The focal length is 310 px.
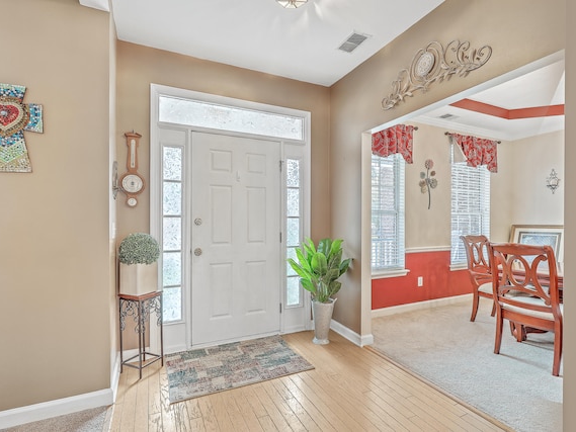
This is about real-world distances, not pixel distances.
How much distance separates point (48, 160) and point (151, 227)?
3.15 feet

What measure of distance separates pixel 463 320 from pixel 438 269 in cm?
80

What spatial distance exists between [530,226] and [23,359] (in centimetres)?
645

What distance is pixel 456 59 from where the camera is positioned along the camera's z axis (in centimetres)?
215

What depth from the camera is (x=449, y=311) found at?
13.9 feet

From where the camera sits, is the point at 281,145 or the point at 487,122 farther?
the point at 487,122

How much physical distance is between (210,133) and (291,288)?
188 cm

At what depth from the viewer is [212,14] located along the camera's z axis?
2369 mm

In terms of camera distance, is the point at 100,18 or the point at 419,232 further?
the point at 419,232

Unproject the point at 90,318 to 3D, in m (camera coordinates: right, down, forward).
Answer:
(-1.35, 0.70, 2.10)

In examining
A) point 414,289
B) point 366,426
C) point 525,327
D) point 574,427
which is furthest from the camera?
point 414,289

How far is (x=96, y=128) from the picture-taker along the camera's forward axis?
83.6 inches

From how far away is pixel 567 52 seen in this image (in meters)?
0.66

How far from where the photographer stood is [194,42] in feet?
8.98

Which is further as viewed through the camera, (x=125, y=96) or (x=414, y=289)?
(x=414, y=289)

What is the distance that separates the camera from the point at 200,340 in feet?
9.87

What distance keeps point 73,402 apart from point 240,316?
1.50m

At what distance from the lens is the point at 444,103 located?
2.30m

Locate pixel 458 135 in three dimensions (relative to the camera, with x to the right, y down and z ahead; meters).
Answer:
(2.52, -1.20, 4.65)

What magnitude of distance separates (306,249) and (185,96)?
1894 mm

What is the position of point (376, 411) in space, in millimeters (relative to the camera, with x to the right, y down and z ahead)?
(592, 1317, 2099)

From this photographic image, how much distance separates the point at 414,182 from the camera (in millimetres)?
4283

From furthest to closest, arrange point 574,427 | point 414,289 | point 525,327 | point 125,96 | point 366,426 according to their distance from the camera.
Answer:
1. point 414,289
2. point 525,327
3. point 125,96
4. point 366,426
5. point 574,427
